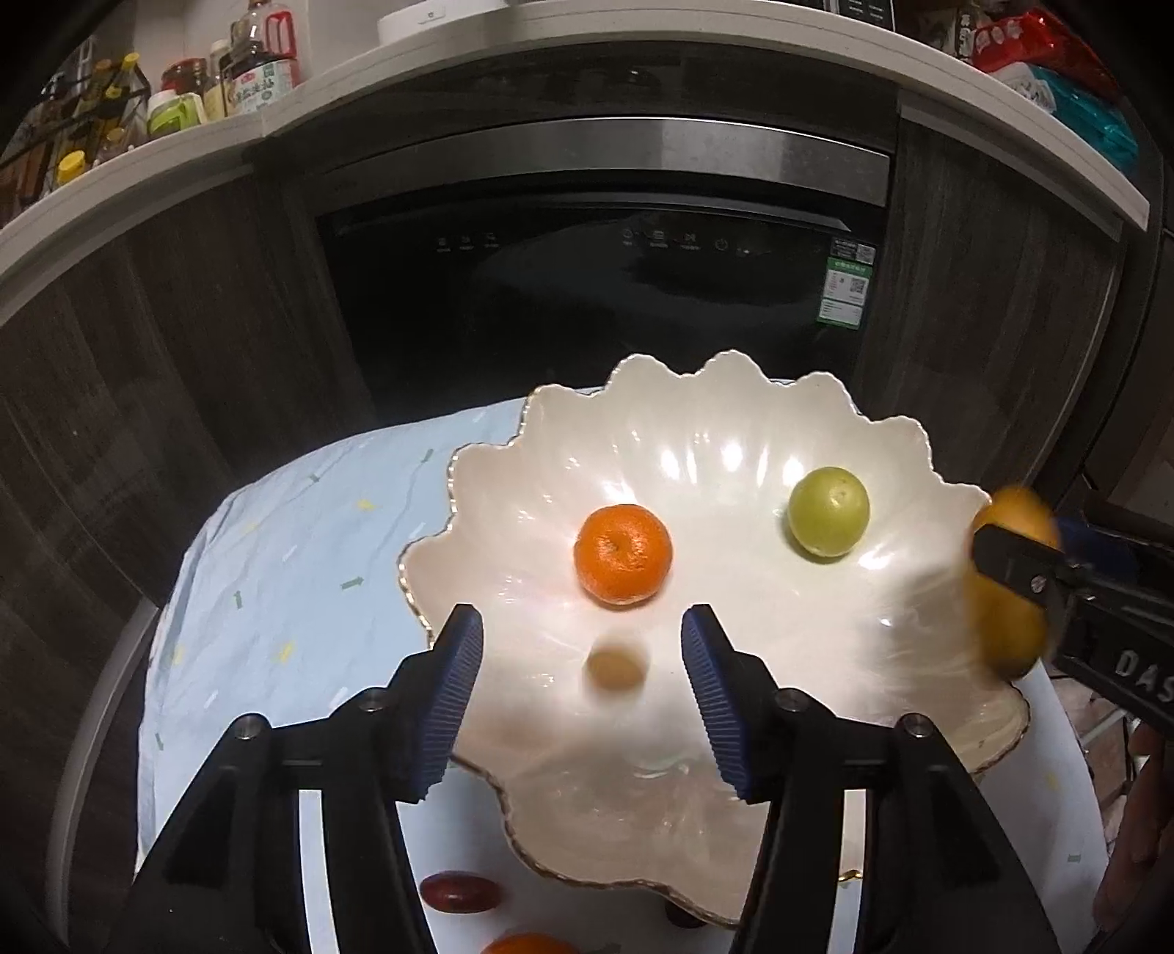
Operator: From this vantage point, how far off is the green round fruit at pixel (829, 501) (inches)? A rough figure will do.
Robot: It's about 8 inches away.
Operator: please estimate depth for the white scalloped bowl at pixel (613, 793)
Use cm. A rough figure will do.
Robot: Approximately 15 centimetres.
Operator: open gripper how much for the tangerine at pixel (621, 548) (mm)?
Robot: That'd be about 46 millimetres.
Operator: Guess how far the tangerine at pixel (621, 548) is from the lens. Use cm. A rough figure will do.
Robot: About 20 centimetres from the camera.
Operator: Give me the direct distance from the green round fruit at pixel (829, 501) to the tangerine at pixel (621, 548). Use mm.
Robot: Roughly 110 millimetres in a straight line.
